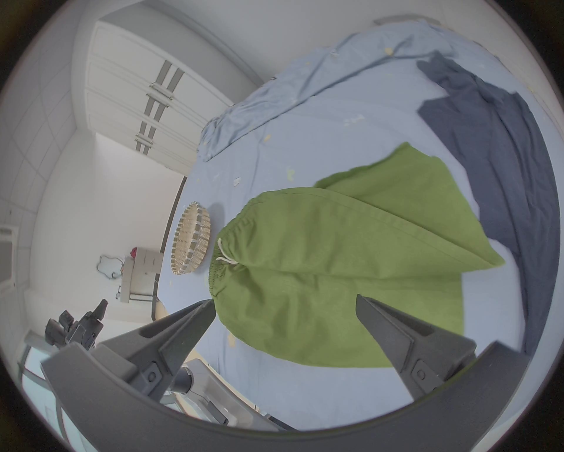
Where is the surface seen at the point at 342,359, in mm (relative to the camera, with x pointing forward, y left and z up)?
(166, -88, -192)

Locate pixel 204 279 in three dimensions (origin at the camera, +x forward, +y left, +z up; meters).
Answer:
(0.461, 0.257, -0.181)

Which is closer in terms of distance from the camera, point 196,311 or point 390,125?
point 196,311

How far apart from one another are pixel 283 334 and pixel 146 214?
351.3 cm

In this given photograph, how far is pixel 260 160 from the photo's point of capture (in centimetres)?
46.9

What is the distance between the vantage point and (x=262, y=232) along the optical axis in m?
0.312

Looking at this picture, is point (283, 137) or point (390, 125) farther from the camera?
point (283, 137)

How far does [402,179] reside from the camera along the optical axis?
7.18 inches

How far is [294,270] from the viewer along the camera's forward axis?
0.807 ft

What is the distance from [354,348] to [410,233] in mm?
174

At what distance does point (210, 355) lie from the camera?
33.9 centimetres

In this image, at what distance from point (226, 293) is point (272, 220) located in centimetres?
19.5

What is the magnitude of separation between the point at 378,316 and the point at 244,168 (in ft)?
1.793

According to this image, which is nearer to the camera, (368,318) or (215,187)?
(368,318)

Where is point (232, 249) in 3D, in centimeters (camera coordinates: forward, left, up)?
(33.5, 11.1, -5.4)

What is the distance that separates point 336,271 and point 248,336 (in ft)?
0.704

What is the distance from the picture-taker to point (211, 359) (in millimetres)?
333

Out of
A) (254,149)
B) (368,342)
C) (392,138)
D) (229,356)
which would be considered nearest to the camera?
(368,342)

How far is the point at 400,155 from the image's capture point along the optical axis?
203 millimetres

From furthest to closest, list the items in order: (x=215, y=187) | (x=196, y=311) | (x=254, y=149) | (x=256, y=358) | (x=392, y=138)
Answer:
(x=215, y=187) → (x=254, y=149) → (x=256, y=358) → (x=392, y=138) → (x=196, y=311)

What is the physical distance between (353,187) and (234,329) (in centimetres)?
36.1

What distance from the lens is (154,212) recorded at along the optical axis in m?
2.560

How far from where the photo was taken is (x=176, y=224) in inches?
34.96
